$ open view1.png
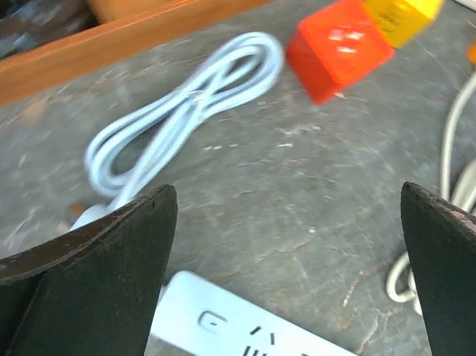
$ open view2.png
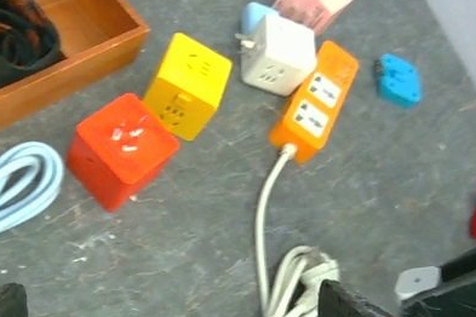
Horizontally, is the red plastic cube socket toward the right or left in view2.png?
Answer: left
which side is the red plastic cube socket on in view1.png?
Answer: right
